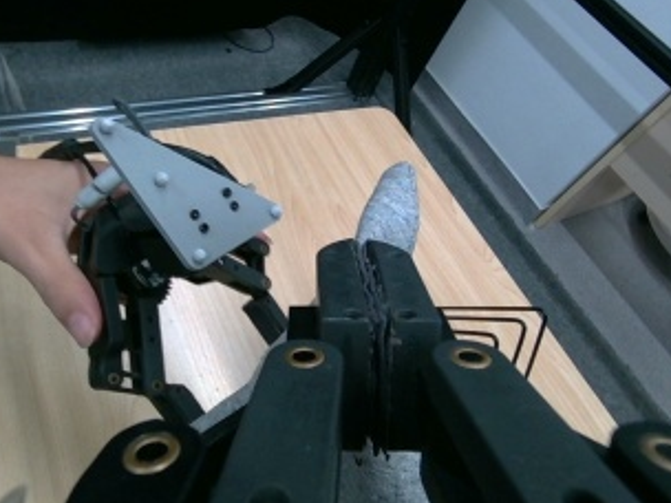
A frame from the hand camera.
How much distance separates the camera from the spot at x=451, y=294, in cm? approximately 58.3 cm
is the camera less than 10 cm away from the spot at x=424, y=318 yes
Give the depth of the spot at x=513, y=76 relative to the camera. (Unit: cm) approximately 155.8 cm
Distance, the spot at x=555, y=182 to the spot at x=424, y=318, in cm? approximately 161.9 cm
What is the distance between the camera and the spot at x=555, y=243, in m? approximately 1.637 m
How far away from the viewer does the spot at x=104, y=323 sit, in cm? approximately 23.6 cm
